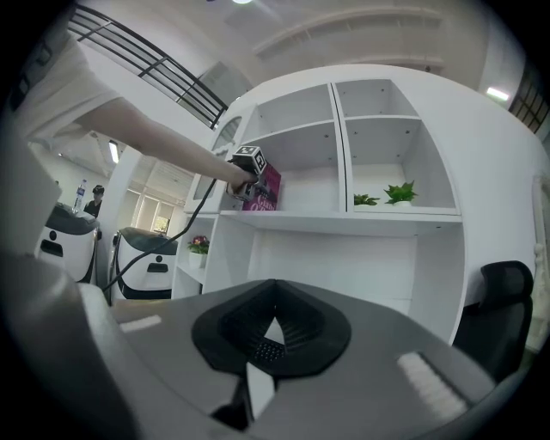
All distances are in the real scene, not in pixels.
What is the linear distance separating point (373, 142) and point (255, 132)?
538mm

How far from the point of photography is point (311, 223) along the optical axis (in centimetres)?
37.0

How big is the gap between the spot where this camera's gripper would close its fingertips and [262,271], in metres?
0.543

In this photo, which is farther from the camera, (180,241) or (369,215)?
(180,241)

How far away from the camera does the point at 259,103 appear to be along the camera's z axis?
1.890ft

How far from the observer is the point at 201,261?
21.27 inches

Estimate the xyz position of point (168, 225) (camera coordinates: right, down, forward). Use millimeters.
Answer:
(-4178, 348, 4128)

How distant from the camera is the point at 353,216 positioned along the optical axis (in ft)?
0.830

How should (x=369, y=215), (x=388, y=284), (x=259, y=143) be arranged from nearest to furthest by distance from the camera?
1. (x=369, y=215)
2. (x=388, y=284)
3. (x=259, y=143)

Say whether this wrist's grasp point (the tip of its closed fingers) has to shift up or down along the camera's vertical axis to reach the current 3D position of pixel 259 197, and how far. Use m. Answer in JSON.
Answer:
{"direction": "up", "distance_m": 0.126}

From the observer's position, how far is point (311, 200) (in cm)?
56.5

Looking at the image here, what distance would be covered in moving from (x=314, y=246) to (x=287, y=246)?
125mm

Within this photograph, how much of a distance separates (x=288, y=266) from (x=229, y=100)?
483.5 cm

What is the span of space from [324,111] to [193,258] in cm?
98.4

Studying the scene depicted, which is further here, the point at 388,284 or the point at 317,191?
the point at 317,191

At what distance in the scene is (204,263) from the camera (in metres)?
0.555

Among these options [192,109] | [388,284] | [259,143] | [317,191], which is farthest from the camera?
[192,109]

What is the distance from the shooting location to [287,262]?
1.826ft

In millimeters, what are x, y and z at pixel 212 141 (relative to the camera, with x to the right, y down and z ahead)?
(-384, -450, 669)

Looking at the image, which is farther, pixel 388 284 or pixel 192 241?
pixel 192 241

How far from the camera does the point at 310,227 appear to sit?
0.421 metres

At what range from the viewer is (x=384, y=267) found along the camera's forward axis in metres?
0.373

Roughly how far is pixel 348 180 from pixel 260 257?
0.517m

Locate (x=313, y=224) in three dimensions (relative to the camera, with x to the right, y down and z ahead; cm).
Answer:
(10.9, 2.4, 38.0)

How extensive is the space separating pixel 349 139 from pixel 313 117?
0.356 metres

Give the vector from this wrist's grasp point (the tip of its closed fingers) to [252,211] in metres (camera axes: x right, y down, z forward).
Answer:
(-0.068, -0.067, 0.282)

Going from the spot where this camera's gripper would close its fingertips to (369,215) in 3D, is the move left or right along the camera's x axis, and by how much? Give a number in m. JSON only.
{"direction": "right", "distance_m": 0.199}
